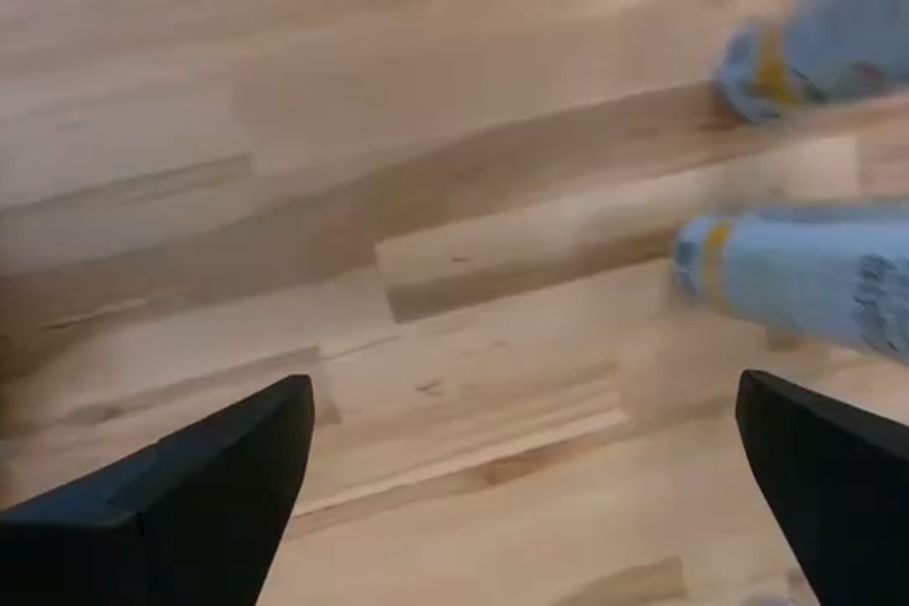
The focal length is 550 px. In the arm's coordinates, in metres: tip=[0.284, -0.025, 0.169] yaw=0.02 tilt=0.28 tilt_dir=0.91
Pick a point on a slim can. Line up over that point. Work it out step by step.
Slim can: pixel (857, 49)
Spot straight below the gripper: (433, 299)
Gap right in the image ≈ 0.155 m
Gap up in the image ≈ 0.103 m
Image right, in the arm's axes = (cos(yaw), sin(yaw)) = (cos(0.02), sin(0.02)) = (1.000, 0.020)
Image up, in the arm's axes = (-sin(yaw), cos(yaw)) = (-0.020, 1.000)
Move = gap right × image right + gap up × image up = 0.155 × (1.000, 0.020) + 0.103 × (-0.020, 1.000) = (0.153, 0.106) m
New position = tip + move = (0.284, -0.025) + (0.153, 0.106) = (0.437, 0.081) m
Distance to move = √(0.153² + 0.106²) = 0.186 m
Already lined up (within 0.02 m)? 0.186 ≥ 0.02, so no
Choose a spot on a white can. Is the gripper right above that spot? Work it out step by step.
White can: pixel (879, 278)
Spot straight below the gripper: (433, 299)
Gap right in the image ≈ 0.131 m
Gap up in the image ≈ 0.019 m
Image right, in the arm's axes = (cos(yaw), sin(yaw)) = (cos(0.02), sin(0.02)) = (1.000, 0.020)
Image up, in the arm's axes = (-sin(yaw), cos(yaw)) = (-0.020, 1.000)
Move = gap right × image right + gap up × image up = 0.131 × (1.000, 0.020) + 0.019 × (-0.020, 1.000) = (0.131, 0.022) m
New position = tip + move = (0.284, -0.025) + (0.131, 0.022) = (0.415, -0.003) m
Distance to move = √(0.131² + 0.022²) = 0.133 m
Lined up (within 0.02 m)? 0.133 ≥ 0.02, so no
